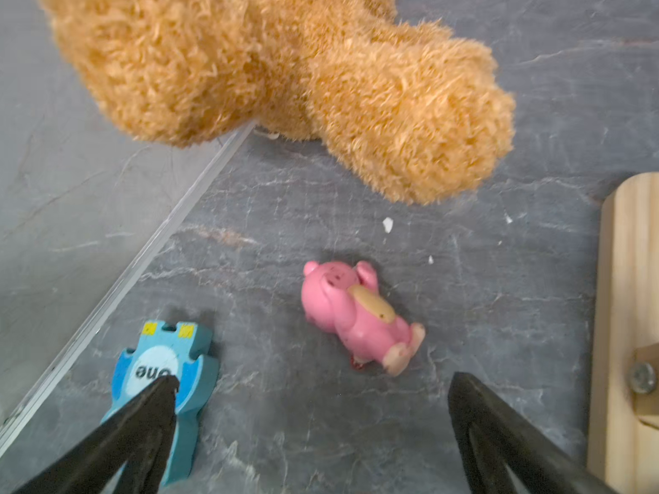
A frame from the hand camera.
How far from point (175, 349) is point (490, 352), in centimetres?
16.7

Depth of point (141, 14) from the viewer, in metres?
0.084

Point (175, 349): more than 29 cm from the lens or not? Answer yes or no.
No.

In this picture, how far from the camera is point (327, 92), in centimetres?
15.4

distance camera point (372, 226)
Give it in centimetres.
19.1

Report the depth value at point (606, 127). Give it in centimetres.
19.8

